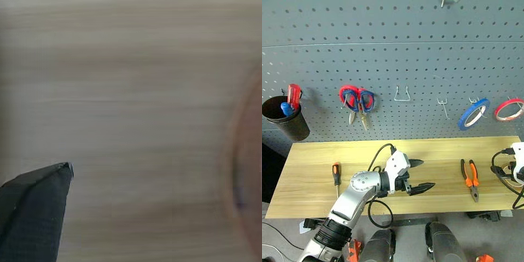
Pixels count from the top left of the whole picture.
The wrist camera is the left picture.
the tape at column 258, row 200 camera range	14 cm
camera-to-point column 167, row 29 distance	15 cm
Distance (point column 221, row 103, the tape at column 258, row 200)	4 cm
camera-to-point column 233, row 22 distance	15 cm
